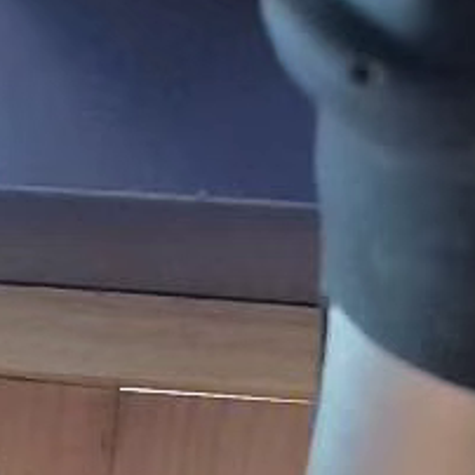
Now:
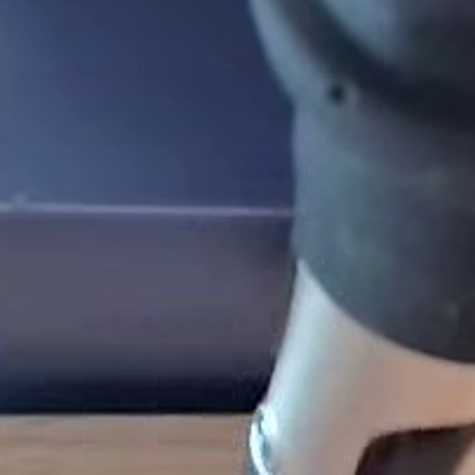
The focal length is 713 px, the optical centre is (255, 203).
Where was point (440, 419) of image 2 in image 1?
on the gripper
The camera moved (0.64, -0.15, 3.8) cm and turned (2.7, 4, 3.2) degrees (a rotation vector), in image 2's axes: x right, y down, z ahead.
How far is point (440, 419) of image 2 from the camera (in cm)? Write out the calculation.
Same point in image 1: it moves with the camera, so can't triangulate
Estimated depth ≈ 7.5 cm
